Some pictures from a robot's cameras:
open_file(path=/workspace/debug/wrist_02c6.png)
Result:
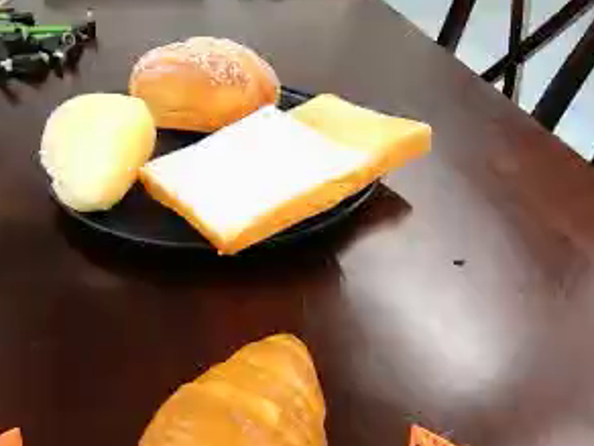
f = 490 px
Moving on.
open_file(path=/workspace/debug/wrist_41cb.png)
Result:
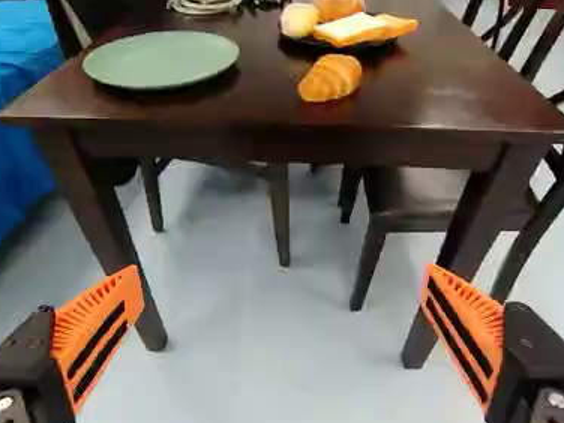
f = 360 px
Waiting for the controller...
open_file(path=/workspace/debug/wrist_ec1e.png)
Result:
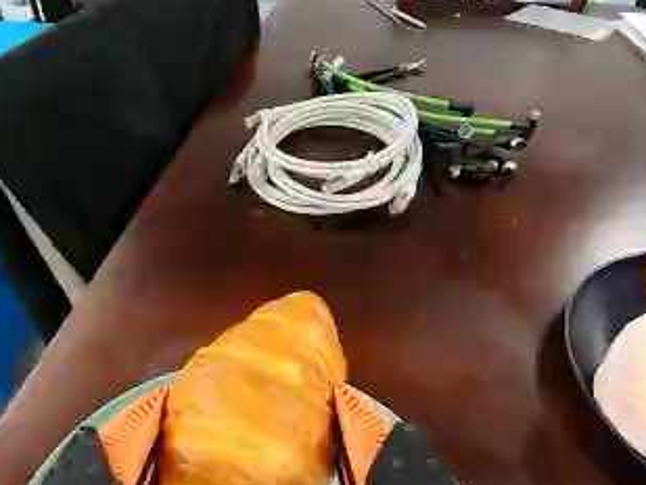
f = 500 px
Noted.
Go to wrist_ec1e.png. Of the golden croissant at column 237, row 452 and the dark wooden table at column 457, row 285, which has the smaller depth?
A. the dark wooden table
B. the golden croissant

B

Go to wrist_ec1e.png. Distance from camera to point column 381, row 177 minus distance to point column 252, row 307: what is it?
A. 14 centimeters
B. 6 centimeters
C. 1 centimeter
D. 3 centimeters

A

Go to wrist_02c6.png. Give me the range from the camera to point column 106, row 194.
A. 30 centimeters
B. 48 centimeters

A

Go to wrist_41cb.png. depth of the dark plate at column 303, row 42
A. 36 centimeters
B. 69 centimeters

B

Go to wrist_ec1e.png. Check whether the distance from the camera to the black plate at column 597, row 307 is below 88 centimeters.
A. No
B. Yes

B

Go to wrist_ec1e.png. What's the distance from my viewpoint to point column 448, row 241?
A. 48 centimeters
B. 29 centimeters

A

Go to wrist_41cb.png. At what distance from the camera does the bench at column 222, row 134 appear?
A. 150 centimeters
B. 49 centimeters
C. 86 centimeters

B

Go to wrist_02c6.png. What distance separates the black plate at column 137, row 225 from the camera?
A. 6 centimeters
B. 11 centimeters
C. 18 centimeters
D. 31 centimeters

D

